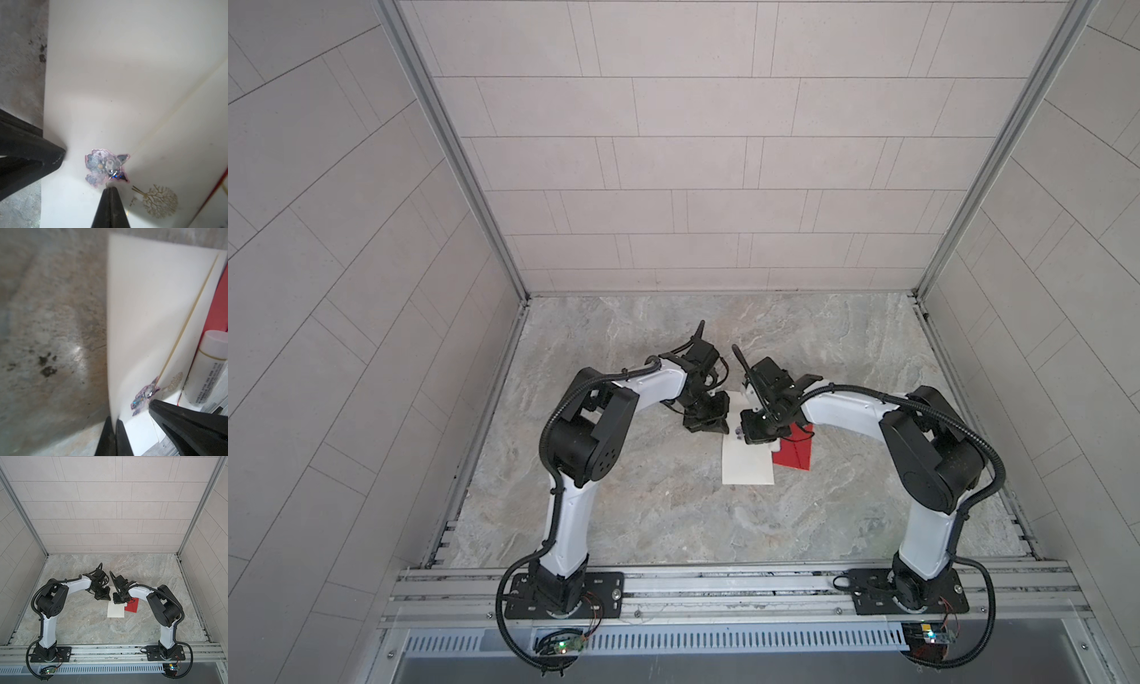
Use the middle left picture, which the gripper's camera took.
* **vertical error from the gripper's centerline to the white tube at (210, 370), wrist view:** 0.018 meters up
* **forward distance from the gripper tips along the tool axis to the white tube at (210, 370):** 0.036 meters
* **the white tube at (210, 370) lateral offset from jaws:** 0.095 meters right
